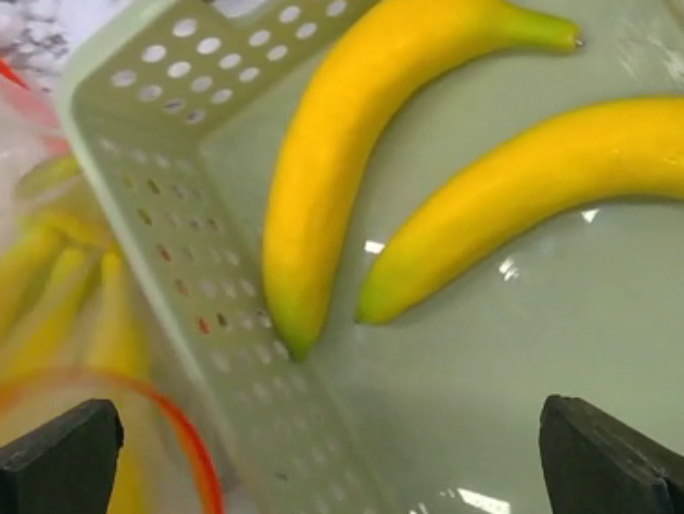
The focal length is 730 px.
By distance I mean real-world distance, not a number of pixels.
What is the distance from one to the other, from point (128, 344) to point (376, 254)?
0.361 ft

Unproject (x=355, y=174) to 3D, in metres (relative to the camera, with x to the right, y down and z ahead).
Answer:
(0.006, -0.031, 0.287)

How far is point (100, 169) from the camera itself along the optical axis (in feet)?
0.834

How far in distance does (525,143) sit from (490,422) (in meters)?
0.109

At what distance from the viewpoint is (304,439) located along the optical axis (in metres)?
0.266

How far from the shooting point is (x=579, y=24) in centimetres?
28.2

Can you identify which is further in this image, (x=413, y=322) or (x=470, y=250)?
(x=413, y=322)

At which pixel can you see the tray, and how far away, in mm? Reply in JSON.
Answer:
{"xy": [230, 339], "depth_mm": 260}

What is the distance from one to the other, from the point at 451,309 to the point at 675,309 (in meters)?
0.084

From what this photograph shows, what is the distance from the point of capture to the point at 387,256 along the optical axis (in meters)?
0.275

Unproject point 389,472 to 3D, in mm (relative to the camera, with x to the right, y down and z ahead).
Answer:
(20, 90, 297)

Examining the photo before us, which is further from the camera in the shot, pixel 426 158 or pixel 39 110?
pixel 39 110

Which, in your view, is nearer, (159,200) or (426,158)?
(159,200)

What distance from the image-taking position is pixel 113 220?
249 mm

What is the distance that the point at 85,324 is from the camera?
30.2 centimetres

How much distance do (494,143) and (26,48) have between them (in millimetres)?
237

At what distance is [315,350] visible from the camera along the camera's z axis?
0.309 metres

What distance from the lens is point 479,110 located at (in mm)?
293
